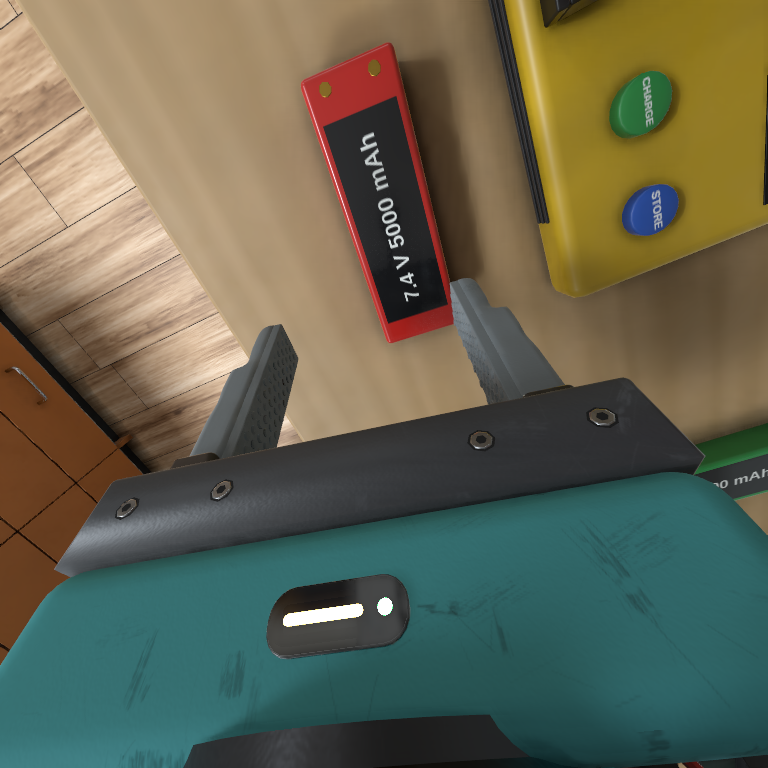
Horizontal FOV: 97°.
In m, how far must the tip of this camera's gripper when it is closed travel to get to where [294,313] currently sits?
0.094

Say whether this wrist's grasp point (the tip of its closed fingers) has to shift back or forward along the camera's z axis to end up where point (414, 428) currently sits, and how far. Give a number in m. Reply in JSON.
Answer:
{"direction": "back", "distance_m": 0.084}

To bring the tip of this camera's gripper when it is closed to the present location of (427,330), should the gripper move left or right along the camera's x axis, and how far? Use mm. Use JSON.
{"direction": "right", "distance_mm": 33}

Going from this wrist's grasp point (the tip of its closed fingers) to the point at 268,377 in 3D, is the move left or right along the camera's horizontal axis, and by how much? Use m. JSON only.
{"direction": "left", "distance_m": 0.036}

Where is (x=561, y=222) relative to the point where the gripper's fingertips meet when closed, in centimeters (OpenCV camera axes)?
(9.7, -5.4, 2.0)

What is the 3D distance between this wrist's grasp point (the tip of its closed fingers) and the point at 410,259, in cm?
6.0

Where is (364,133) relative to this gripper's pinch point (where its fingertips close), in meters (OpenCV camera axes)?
(-0.003, -0.094, 0.012)

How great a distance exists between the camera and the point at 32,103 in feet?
2.895

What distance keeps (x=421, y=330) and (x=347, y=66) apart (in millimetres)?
129

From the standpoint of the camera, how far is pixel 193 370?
120.7cm

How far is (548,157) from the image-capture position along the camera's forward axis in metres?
0.158

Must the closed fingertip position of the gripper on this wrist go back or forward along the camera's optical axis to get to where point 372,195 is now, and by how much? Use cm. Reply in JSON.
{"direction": "forward", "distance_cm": 2.3}

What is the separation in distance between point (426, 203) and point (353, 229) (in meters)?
0.040

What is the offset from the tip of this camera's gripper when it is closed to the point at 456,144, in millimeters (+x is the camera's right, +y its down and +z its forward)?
(46, -104, 33)

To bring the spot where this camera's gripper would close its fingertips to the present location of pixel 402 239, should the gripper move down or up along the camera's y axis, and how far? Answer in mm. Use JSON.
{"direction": "up", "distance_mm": 51}

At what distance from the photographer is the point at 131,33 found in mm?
166

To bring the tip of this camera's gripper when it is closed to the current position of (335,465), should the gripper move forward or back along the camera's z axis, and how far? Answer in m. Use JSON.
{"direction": "back", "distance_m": 0.087}

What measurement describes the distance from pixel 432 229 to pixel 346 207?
0.047 m

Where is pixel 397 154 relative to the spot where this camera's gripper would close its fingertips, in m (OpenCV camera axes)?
(0.013, -0.086, 0.016)

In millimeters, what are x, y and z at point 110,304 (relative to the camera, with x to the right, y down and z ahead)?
(-903, -262, 1108)
